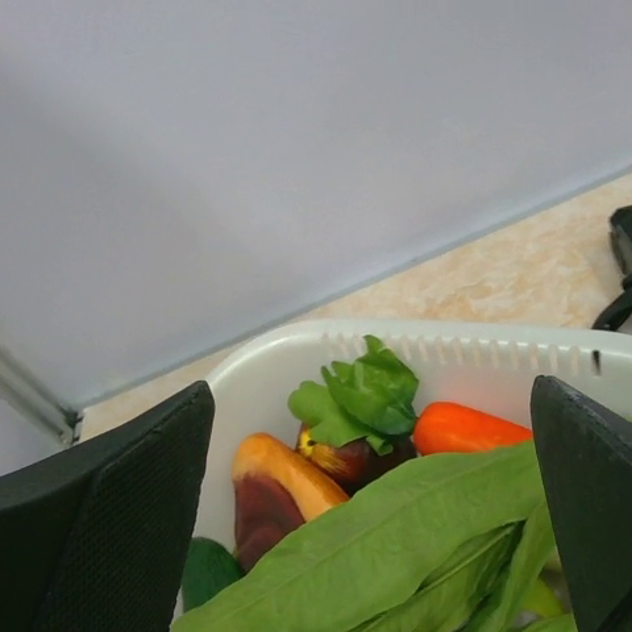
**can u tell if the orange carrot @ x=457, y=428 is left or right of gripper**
right

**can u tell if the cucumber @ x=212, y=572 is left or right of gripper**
left

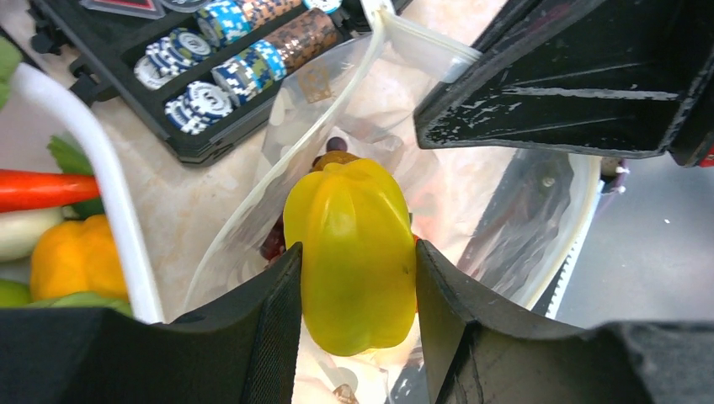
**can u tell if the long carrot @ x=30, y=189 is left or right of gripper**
left

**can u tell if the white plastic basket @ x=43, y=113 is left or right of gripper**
left

